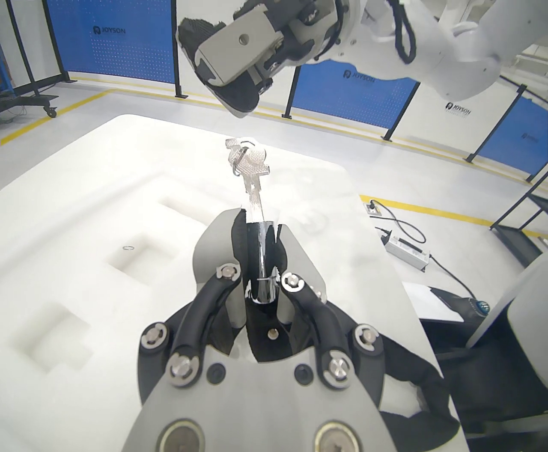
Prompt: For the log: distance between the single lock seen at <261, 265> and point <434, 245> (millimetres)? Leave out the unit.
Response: 1809

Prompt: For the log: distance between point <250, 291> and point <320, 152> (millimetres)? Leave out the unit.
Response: 2354

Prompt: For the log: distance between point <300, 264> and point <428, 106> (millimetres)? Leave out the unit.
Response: 3746

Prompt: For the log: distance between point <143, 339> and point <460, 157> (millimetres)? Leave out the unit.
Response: 4414

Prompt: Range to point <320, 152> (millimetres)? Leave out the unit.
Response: 2203

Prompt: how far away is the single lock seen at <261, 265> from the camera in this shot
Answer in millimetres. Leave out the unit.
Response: 112

